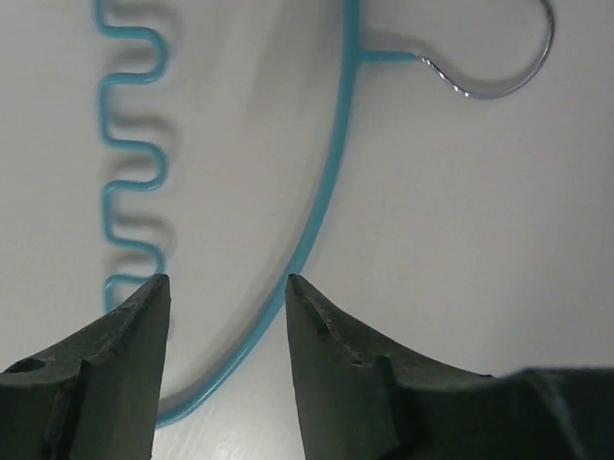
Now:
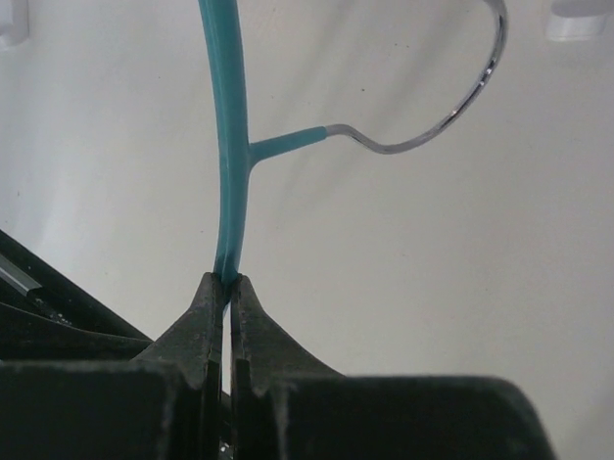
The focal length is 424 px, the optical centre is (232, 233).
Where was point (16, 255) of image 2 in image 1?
out of view
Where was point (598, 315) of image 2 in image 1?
[496, 290]
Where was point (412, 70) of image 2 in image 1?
out of view
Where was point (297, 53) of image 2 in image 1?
out of view
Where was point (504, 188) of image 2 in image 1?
[371, 127]
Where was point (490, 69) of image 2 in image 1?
out of view
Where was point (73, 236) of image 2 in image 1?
out of view
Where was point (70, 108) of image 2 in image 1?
out of view
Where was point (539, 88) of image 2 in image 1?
out of view
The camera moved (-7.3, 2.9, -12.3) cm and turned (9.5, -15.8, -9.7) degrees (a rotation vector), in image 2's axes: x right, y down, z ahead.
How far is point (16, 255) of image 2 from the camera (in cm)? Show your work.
Same point in image 1: out of view, so can't triangulate
Estimated depth: about 48.6 cm
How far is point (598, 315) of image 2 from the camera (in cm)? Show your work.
Same point in image 1: (496, 290)
Lens distortion: small
With the camera's turn undone = (496, 290) rotated by (-9.5, 15.8, 9.7) degrees = (694, 461)
Parallax in y = 461 - 315 = 146 px
Pixels from centre = 461 - 233 = 228 px
Depth = (focal length * move down - pixels from centre * move ahead) / parallax = (424 * 2.9 - 228 * (-12.3)) / 146 = (1229.6 - (-2804.4)) / 146 = 4034 / 146 = 27.6 cm
